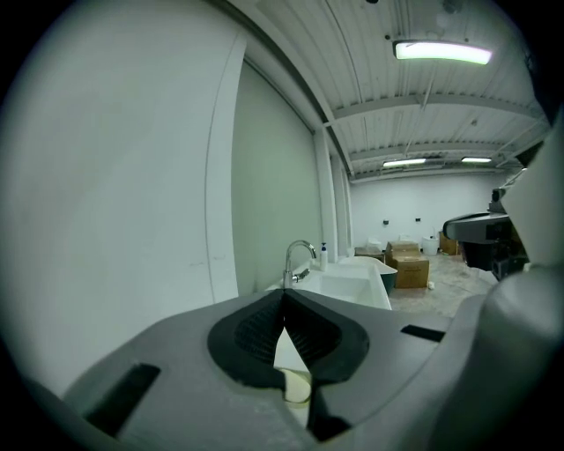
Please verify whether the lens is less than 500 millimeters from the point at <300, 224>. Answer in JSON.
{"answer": false}
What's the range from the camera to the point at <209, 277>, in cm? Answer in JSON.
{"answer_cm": 36.6}
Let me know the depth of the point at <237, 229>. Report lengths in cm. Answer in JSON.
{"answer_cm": 65.2}
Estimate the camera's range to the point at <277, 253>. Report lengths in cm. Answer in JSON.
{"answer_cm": 92.0}
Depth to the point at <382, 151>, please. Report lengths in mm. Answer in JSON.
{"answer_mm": 2908}
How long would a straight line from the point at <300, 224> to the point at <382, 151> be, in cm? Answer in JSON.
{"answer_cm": 372.3}
